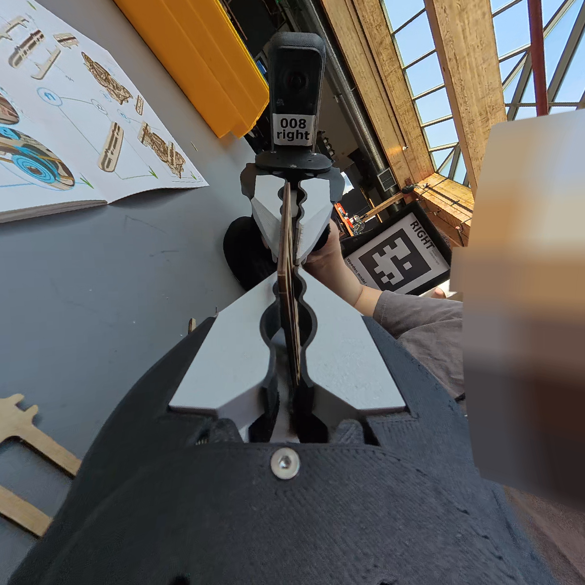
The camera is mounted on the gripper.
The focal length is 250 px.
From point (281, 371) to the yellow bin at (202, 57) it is 16.4 inches.
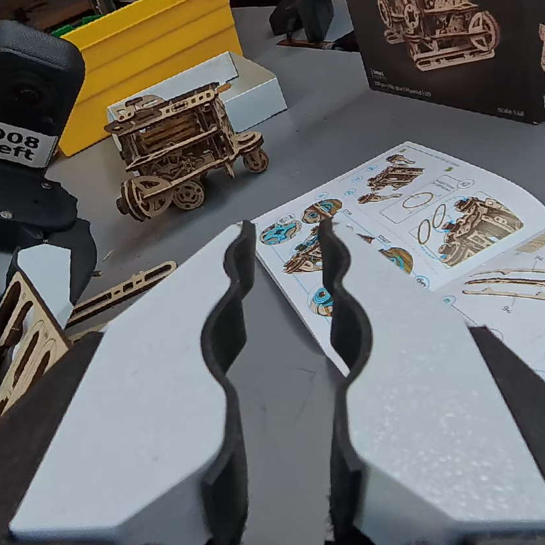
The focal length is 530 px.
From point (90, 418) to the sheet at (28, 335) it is 5.5 inches.
